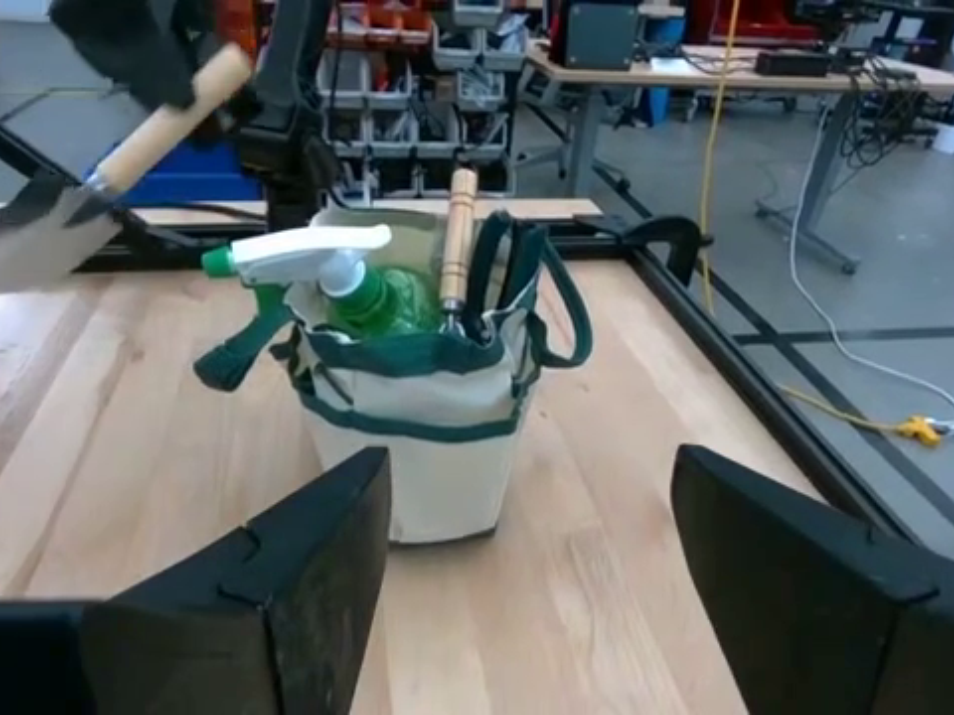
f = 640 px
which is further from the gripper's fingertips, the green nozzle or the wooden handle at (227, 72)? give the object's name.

the wooden handle

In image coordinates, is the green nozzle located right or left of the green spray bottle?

left

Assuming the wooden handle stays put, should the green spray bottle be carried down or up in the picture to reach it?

up

